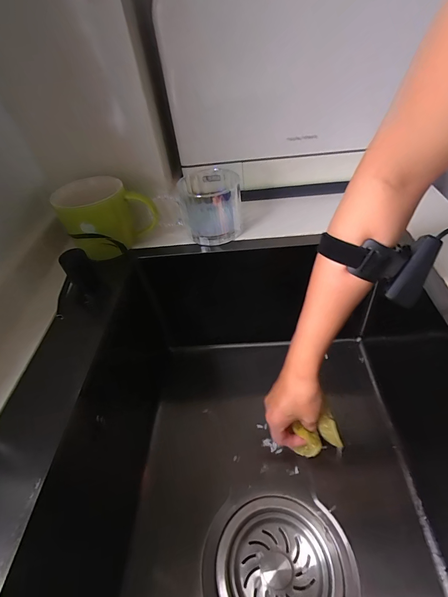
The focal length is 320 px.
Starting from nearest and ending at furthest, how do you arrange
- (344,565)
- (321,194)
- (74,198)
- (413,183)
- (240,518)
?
1. (413,183)
2. (344,565)
3. (240,518)
4. (74,198)
5. (321,194)

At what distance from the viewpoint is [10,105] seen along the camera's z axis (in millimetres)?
547

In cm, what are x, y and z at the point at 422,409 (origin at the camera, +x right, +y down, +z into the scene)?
(30.5, 17.0, 48.6)

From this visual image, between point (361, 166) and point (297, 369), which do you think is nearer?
point (361, 166)

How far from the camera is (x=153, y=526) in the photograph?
20.34 inches

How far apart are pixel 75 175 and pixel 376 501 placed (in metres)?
0.994

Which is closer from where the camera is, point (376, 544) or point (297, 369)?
point (297, 369)

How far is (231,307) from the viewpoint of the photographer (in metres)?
0.577

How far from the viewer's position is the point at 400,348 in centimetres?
53.8

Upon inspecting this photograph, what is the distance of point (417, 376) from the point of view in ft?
1.668

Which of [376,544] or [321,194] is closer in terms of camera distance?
[321,194]

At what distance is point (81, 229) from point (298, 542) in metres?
0.482

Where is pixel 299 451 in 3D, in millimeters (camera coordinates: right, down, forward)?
(102, 207, 427)

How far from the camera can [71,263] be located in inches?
14.62

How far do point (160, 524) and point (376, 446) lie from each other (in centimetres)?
46.1

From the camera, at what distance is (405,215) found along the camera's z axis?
10.99 inches

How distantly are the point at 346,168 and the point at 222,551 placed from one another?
1.858 feet

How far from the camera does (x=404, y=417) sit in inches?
19.20

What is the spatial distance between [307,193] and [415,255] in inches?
10.92

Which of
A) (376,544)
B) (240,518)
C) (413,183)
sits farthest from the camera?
(376,544)

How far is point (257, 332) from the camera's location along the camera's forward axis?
0.580m

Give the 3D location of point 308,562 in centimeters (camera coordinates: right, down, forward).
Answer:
(10.1, 31.6, 37.8)

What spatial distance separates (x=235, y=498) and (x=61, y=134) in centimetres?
75.2
